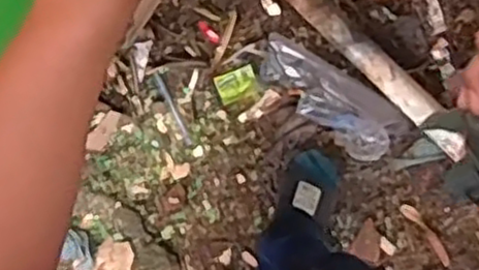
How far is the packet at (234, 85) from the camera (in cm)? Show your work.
Edges: (217, 93), (257, 78)
Actual size ≈ 8.6 cm
Size in pixels = √((257 − 217)² + (93 − 78)²) = 43 px
Focal length ≈ 730 px
Distance from the camera = focal length × actual size / size in pixels = 730 × 8.6 / 43 = 146.0 cm
